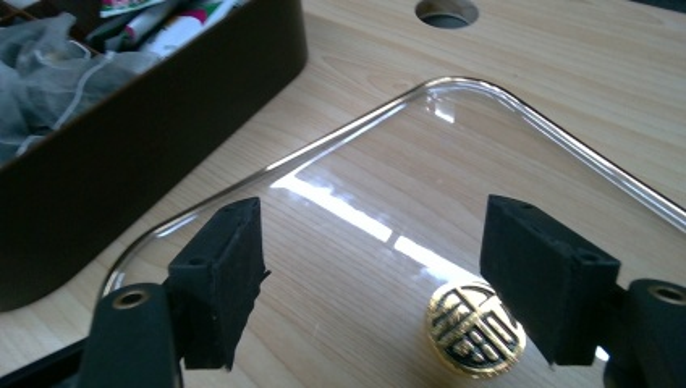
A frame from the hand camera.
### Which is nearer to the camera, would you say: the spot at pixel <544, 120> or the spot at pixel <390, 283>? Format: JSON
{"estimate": "spot at pixel <390, 283>"}

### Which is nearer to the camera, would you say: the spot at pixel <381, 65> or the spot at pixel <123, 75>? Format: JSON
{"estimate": "spot at pixel <123, 75>"}

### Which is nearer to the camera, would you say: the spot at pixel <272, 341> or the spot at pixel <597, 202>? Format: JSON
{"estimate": "spot at pixel <272, 341>"}

